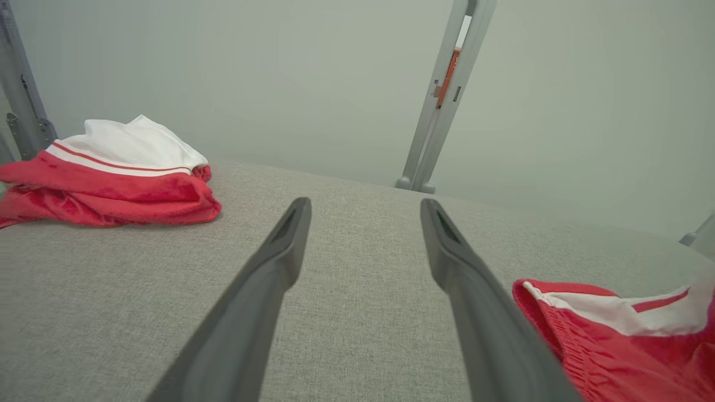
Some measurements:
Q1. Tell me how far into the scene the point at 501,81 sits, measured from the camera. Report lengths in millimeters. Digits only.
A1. 617

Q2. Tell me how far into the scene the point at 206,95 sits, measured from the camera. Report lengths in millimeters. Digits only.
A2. 658

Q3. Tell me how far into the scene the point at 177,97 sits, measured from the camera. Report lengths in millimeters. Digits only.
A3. 663

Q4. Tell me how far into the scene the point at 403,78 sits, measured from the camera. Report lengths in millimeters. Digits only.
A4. 629

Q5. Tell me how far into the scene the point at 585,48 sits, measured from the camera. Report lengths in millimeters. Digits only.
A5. 575

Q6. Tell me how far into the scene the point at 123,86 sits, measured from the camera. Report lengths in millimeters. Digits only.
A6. 650

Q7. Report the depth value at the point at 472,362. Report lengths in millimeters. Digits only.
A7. 63

